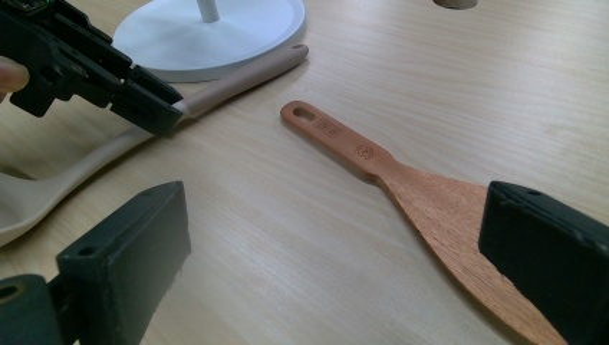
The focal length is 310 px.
Operator: Pick the nearer of point [527, 76] and point [188, 295].
Robot: point [188, 295]
Operator: Give me the depth of point [369, 95]. Measure in millimeters.
Robot: 255mm
Operator: camera distance: point [306, 227] less than point [150, 122]?
Robot: yep
Operator: Quick one: depth of point [132, 117] (millimeters)?
Robot: 207mm
Operator: Please report the distance between the lens and point [303, 76]. Measure in millimeters.
Robot: 278mm
Operator: What's the as-the-crow-flies distance from point [369, 95] to point [306, 227] (millimeters)?
Robot: 132mm
Operator: Any idea how far point [188, 295] is from point [527, 76] (millimeters)?
Robot: 303mm
